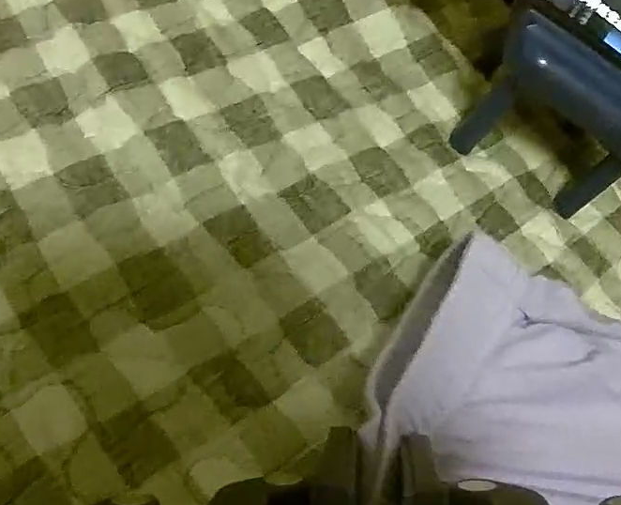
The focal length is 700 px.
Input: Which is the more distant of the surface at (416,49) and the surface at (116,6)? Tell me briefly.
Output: Farther: the surface at (416,49)
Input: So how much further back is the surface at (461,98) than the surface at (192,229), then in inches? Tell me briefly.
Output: Looks like 3.0 in.
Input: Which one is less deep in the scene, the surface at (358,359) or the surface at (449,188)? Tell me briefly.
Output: The surface at (358,359) is in front.
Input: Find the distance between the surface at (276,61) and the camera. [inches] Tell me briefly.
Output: Depth: 9.7 in.
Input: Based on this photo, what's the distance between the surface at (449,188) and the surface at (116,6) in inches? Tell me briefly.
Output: roughly 5.4 in
